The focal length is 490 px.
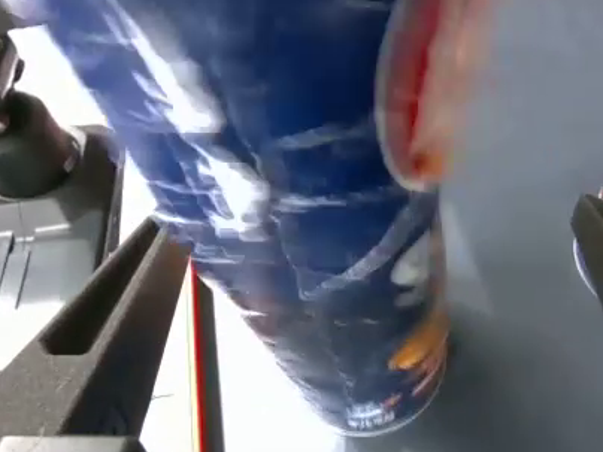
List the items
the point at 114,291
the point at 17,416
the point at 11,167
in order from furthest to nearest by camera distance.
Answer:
the point at 11,167
the point at 114,291
the point at 17,416

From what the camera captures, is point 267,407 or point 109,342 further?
point 267,407

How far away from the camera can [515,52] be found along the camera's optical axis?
0.283m

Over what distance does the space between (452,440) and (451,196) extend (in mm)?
113

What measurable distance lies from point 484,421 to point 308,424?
6.9 centimetres

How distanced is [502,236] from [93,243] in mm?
372

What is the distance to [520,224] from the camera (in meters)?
0.223

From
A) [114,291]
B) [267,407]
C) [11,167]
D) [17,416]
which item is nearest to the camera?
[17,416]

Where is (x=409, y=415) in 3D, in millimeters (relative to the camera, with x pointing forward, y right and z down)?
(180, 41, 71)

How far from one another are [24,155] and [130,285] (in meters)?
0.418

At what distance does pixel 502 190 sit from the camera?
0.234 metres

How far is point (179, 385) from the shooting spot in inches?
8.56

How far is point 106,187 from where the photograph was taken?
49.8cm

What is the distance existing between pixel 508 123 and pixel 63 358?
0.793ft

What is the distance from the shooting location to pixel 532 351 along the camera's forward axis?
19.3cm

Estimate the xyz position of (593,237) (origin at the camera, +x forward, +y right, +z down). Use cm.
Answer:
(10.8, 6.8, 0.3)

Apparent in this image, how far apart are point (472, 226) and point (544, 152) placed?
0.190 feet

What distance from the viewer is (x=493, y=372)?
19.2 cm

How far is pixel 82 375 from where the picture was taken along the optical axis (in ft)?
0.253

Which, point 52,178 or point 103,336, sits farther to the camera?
point 52,178

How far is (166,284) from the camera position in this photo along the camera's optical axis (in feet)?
0.354

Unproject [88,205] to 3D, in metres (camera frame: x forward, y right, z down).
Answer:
(0.483, -0.201, -0.020)

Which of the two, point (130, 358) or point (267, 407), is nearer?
point (130, 358)
